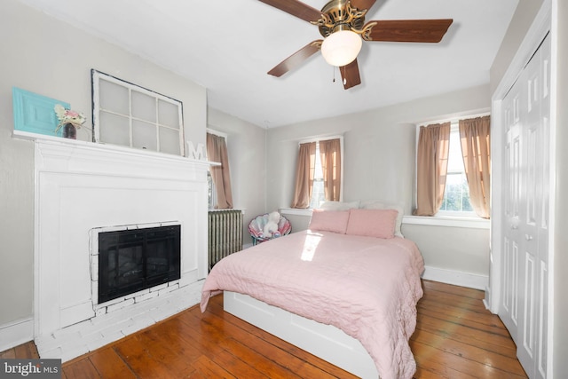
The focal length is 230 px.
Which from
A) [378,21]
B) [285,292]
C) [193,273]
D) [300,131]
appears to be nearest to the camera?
[378,21]

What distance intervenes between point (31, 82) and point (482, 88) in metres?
4.46

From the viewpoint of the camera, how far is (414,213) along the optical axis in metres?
3.36

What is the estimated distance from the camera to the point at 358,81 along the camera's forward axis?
1957 mm

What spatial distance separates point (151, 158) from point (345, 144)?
290cm

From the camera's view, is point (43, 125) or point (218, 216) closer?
point (43, 125)

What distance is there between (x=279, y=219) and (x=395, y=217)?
1.99 meters

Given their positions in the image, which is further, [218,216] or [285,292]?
[218,216]

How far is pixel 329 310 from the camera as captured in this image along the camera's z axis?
4.76ft

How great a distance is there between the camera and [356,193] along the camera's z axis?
3.70m

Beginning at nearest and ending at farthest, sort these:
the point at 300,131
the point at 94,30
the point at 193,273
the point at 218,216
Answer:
1. the point at 94,30
2. the point at 193,273
3. the point at 218,216
4. the point at 300,131

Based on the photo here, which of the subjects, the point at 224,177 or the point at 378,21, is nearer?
the point at 378,21

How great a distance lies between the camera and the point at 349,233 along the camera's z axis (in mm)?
3027

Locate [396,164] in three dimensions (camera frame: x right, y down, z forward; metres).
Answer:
(1.65, -0.36, 3.36)

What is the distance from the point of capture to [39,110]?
1.72 meters

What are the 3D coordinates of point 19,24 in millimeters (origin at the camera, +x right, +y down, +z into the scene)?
(-1938, -1207, 1671)

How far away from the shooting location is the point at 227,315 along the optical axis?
2.18m

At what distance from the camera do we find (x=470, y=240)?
284 centimetres

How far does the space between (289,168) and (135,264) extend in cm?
307

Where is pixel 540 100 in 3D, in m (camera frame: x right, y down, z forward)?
(1.49, -0.52, 1.33)

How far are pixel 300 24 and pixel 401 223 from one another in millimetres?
2746

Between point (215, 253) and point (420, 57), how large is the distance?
351cm

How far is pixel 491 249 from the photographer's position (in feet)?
7.36
